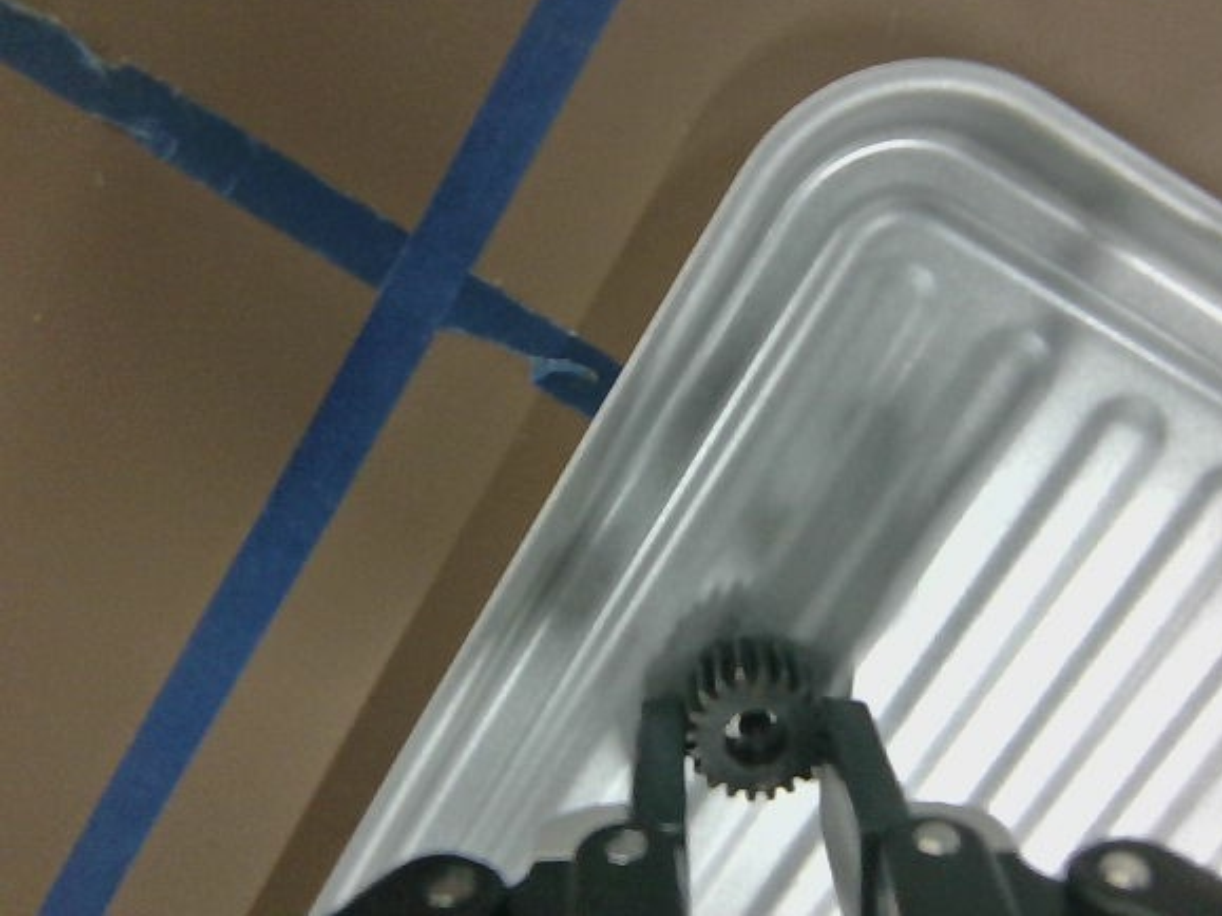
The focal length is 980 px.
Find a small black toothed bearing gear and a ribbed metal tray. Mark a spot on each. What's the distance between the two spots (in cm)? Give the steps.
Small black toothed bearing gear: pixel (752, 741), depth ≈ 14.9 cm
Ribbed metal tray: pixel (978, 414), depth ≈ 14.9 cm
Gap in the image plane ≈ 6.0 cm
Depth gap = 14.9 - 14.9 = 0.0 cm
Straight-line distance = √(gap in the image plane² + depth gap²) = √(6.0² + 0.0²) = 6.0 cm
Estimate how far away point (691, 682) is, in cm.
15.5
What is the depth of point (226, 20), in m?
0.14
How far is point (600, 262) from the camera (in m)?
0.15
